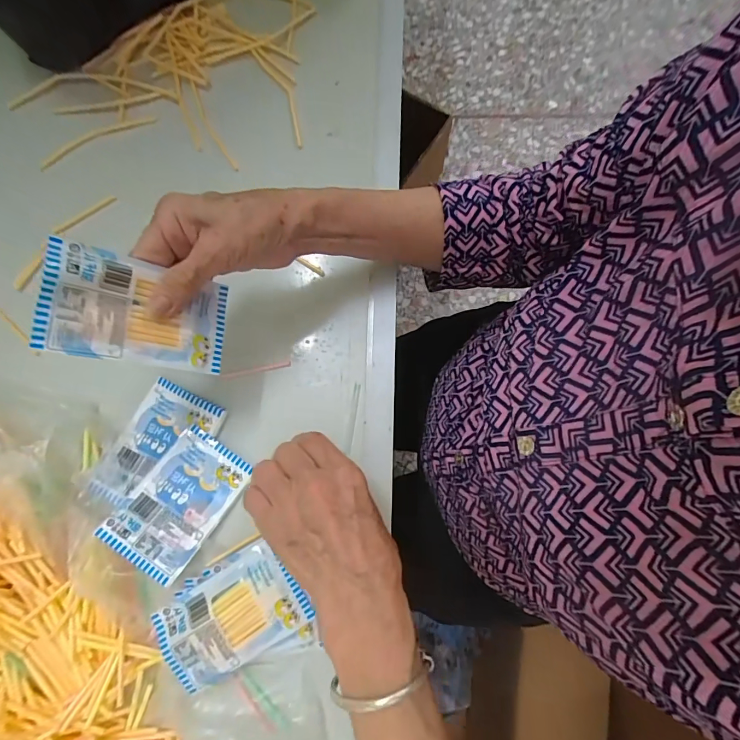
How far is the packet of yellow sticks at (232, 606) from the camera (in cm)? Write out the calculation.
Opposite edges: (161, 654), (292, 576)
True size: about 11.4 cm
Size in the image = sqrt((292 - 161)^2 + (654 - 576)^2) = 152 px
Focal length: about 400 px
Depth = focal length * true size / size in the image = 400 * 11.4 / 152 = 30.0 cm
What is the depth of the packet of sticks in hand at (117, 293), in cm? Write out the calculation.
Opposite edges: (39, 292), (225, 322)
True size: about 11.9 cm
Size in the image = sqrt((225 - 39)^2 + (322 - 292)^2) = 188 px
Depth = focal length * true size / size in the image = 400 * 11.9 / 188 = 25.3 cm
